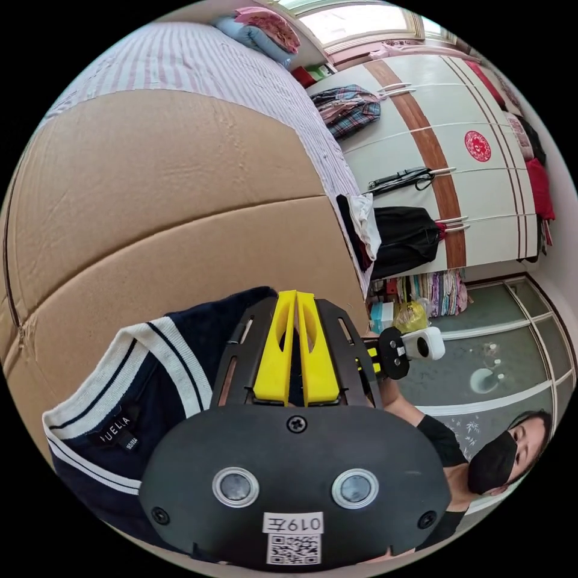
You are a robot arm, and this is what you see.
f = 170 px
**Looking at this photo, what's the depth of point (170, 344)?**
15.4 centimetres.

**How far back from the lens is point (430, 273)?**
201.8 centimetres.

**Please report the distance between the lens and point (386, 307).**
255.6 centimetres.

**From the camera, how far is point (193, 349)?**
17.5 centimetres.

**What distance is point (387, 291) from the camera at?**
266.4 centimetres.

